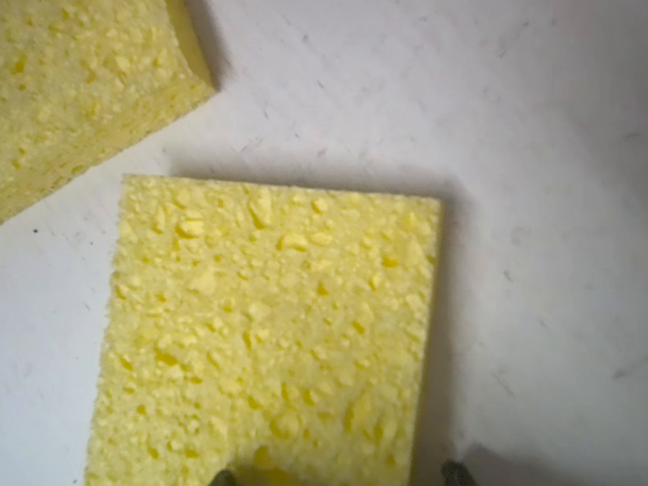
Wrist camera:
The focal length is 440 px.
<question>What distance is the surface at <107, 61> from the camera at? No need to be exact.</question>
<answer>11 cm.</answer>
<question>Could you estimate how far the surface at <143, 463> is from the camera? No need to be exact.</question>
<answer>10 cm.</answer>
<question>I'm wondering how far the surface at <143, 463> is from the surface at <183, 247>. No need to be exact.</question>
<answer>4 cm.</answer>
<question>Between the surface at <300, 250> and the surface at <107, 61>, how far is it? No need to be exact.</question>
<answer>7 cm.</answer>
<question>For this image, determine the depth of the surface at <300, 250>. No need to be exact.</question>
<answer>9 cm.</answer>
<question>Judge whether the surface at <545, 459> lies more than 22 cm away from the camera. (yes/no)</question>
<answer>No.</answer>
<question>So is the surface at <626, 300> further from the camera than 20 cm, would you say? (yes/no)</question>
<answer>No.</answer>
